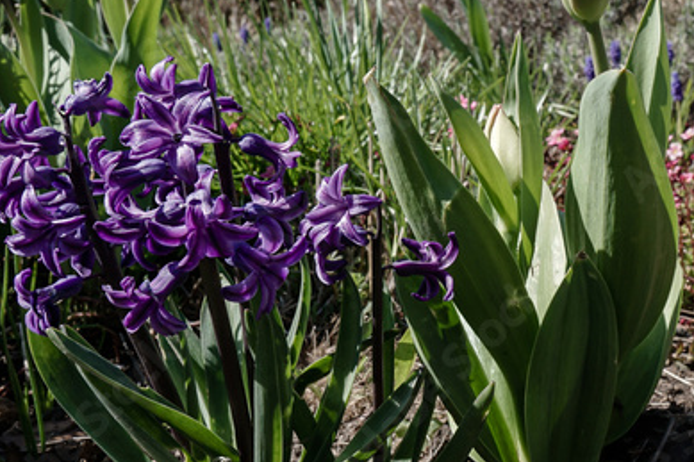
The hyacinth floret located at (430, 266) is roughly 25 mm across.
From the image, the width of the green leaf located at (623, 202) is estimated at 49 mm.
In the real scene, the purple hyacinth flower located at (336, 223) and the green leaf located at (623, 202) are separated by 151 mm, point to point.
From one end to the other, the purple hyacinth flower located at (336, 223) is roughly 49 mm.
